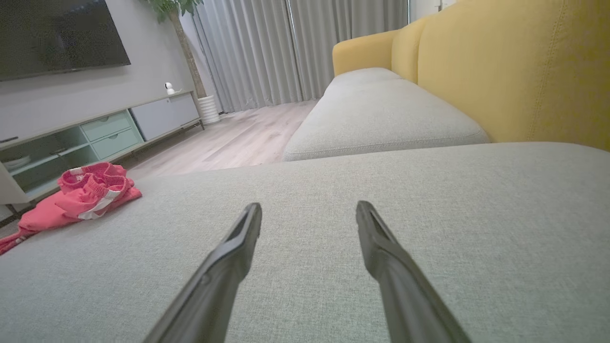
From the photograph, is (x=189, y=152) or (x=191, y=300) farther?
(x=189, y=152)

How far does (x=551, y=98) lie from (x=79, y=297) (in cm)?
83.0

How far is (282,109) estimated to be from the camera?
11.056ft

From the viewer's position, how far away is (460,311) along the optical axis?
0.558 ft

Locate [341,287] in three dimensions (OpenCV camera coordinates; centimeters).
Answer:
(3.2, 8.5, 20.5)

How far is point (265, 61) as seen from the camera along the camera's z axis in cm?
360.5

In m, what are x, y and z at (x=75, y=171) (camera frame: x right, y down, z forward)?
(-0.462, -0.038, 0.454)

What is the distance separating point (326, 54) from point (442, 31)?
282.5 centimetres

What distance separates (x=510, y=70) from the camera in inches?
20.09

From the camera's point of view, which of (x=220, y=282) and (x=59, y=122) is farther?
(x=59, y=122)

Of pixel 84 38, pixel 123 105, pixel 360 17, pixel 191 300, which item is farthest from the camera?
pixel 360 17

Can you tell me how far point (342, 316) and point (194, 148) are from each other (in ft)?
8.08

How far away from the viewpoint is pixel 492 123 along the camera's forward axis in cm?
59.1

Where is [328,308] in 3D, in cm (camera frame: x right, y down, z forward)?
(1.9, 9.7, 19.2)

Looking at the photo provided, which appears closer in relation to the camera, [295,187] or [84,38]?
[295,187]

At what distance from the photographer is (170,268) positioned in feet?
0.86

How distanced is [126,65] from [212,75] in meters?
1.64

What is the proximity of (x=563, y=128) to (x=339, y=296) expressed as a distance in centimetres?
60.0

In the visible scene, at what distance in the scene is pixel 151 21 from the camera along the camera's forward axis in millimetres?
2690

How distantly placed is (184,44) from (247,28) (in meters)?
0.95

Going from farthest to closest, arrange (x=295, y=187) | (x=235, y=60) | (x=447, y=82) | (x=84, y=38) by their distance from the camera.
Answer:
(x=235, y=60)
(x=84, y=38)
(x=447, y=82)
(x=295, y=187)

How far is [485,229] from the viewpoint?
227mm

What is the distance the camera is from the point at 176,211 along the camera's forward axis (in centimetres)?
37.1
